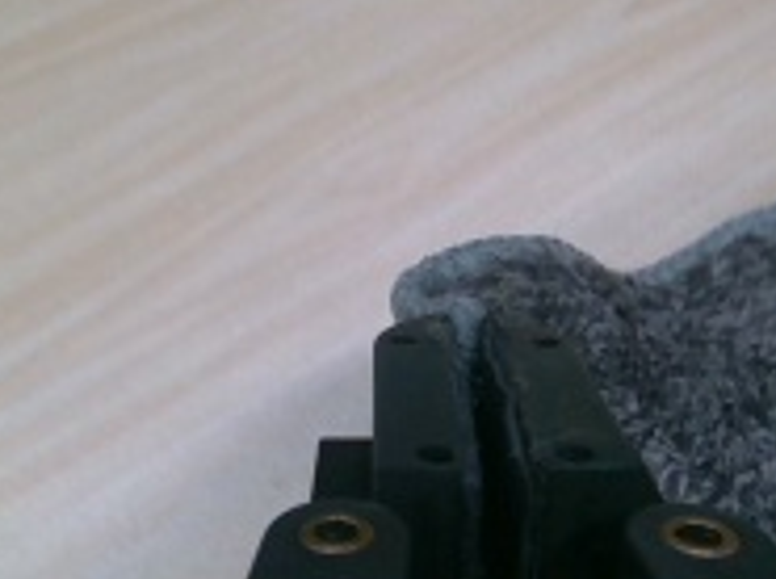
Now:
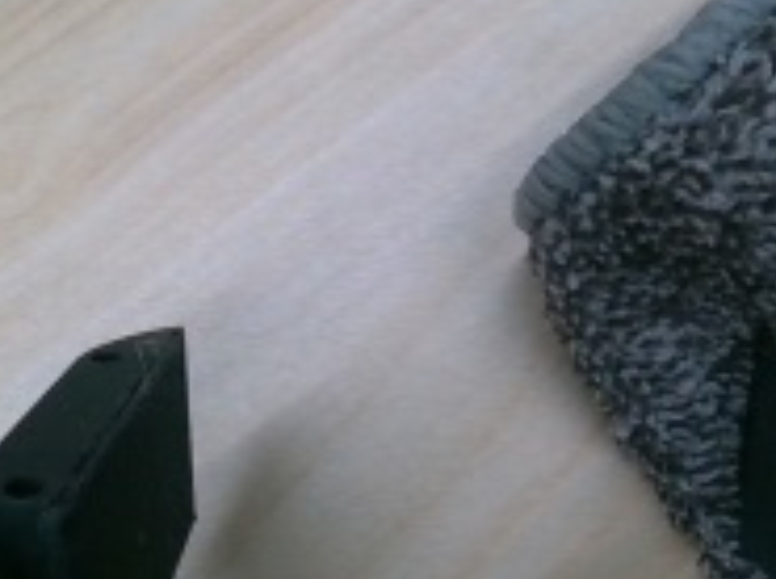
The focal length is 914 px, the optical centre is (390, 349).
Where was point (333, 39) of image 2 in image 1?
[601, 113]
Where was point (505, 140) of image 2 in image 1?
[720, 176]
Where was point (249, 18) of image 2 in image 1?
[543, 98]
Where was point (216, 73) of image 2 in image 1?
[524, 129]
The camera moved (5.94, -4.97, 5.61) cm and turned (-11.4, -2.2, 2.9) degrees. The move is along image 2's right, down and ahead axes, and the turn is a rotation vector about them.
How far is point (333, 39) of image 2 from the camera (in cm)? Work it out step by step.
In image 1: (601, 113)
Lens distortion: small
Without the rotation = (601, 113) rotated by (11.4, 2.2, -2.9) degrees = (638, -111)
Parallax in x = 638 - 333 = 305 px
Pixels from centre = 638 - 390 = 248 px
Depth = (focal length · move right - pixels from centre · move ahead) / parallax = (914 · 5.94 - 248 · 5.61) / 305 = (5429.16 - 1391.28) / 305 = 4037.88 / 305 = 13.2 cm
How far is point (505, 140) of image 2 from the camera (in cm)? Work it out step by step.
In image 1: (720, 176)
Lens distortion: small
Without the rotation = (720, 176) rotated by (11.4, 2.2, -2.9) degrees = (768, -46)
Parallax in x = 768 - 505 = 263 px
Pixels from centre = 768 - 390 = 378 px
Depth = (focal length · move right - pixels from centre · move ahead) / parallax = (914 · 5.94 - 378 · 5.61) / 263 = (5429.16 - 2120.58) / 263 = 3308.58 / 263 = 12.6 cm
